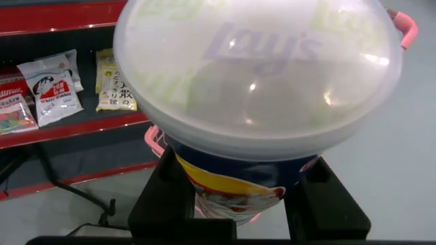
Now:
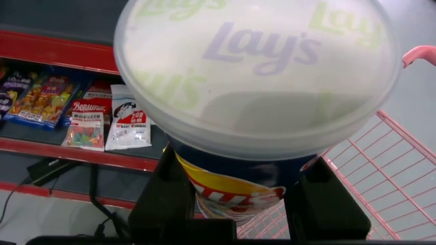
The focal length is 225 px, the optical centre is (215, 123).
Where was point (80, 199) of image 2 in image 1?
[43, 189]
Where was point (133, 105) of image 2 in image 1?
[51, 79]
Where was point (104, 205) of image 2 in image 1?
[71, 184]
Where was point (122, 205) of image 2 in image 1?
[90, 178]
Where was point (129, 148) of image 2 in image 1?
[63, 117]
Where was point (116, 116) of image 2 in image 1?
[36, 93]
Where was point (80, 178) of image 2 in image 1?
[33, 171]
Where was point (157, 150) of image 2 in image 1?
[90, 112]
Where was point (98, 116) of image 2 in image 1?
[17, 98]
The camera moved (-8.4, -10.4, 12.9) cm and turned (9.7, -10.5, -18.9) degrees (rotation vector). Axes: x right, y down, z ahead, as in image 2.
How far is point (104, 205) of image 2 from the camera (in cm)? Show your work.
In image 1: (71, 184)
Lens distortion: small
Corrected for the turn = (71, 184) rotated by (-9.7, 10.5, 18.9) degrees = (102, 176)
Disparity in y = 176 - 205 = -29 px
Pixels from centre = 176 - 123 = 53 px
Depth = (focal length * move down - pixels from centre * move ahead) / disparity = (225 * (-10.4) - 53 * 12.9) / (-29) = (-2340 - 683.7) / (-29) = -3023.7 / (-29) = 104.3 cm
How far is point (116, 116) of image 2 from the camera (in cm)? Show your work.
In image 1: (36, 93)
Lens distortion: small
Corrected for the turn = (36, 93) rotated by (-9.7, 10.5, 18.9) degrees = (109, 89)
Disparity in y = 89 - 116 = -27 px
Pixels from centre = 89 - 123 = -34 px
Depth = (focal length * move down - pixels from centre * move ahead) / disparity = (225 * (-10.4) - (-34) * 12.9) / (-27) = (-2340 - (-438.6)) / (-27) = -1901.4 / (-27) = 70.4 cm
